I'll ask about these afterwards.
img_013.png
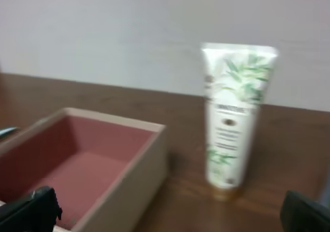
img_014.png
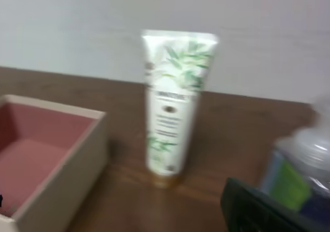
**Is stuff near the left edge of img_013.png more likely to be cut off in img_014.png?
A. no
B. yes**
B. yes

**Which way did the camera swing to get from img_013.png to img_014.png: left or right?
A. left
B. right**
B. right

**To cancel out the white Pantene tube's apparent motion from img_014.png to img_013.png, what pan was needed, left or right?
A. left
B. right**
B. right

